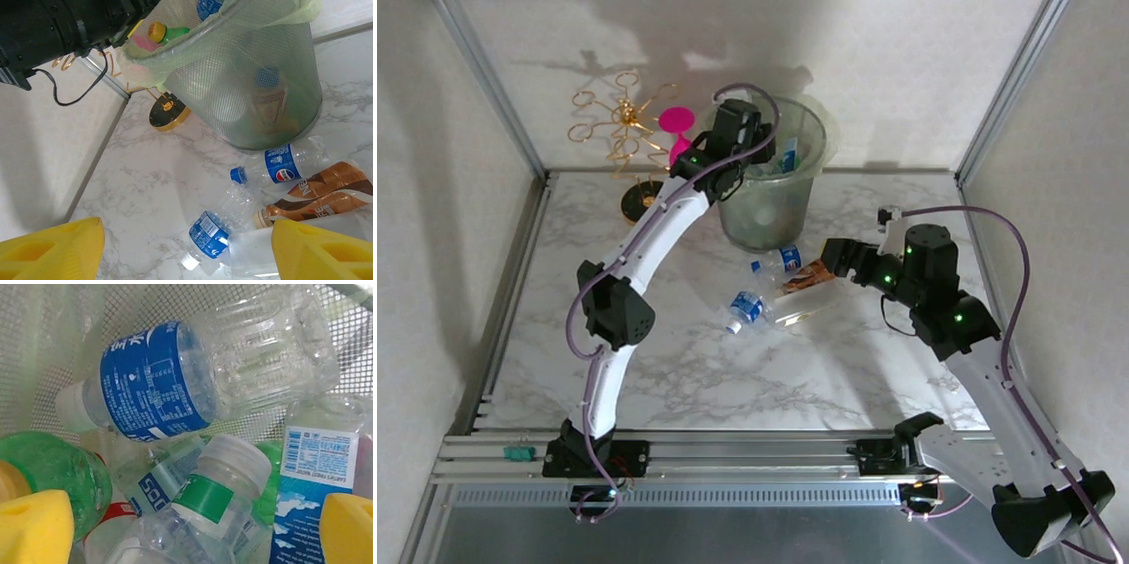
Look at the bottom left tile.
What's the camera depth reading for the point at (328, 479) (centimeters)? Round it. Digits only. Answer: 19
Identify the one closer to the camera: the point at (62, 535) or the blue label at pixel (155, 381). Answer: point at (62, 535)
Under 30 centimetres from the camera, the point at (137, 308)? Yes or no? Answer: Yes.
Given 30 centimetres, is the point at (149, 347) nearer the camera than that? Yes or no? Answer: Yes.
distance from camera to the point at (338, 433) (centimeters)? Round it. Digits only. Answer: 19
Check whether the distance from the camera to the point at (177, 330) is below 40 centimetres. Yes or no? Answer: Yes.
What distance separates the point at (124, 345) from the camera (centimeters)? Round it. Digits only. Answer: 20
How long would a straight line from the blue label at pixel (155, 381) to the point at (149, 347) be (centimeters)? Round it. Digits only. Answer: 2
